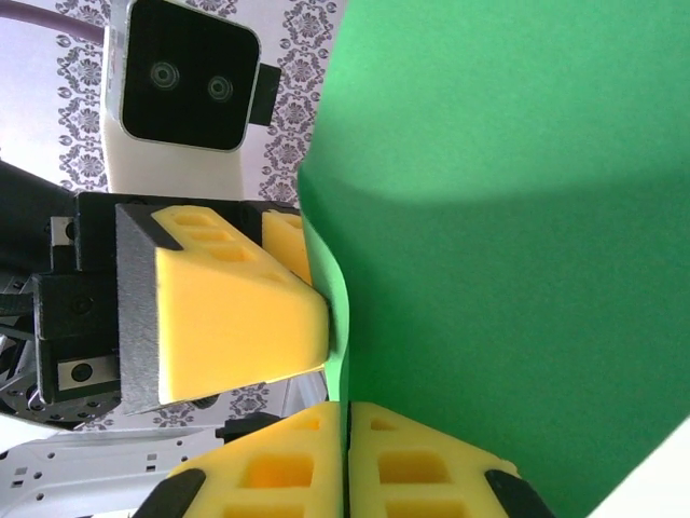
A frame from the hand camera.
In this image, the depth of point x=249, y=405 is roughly 31 inches.
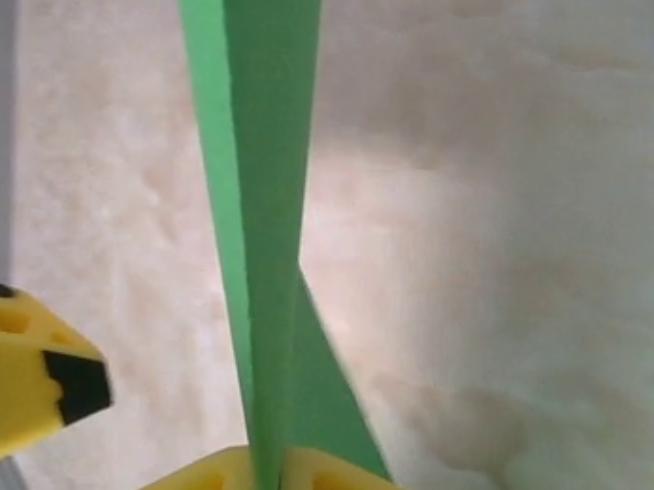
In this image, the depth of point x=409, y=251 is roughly 9 inches.
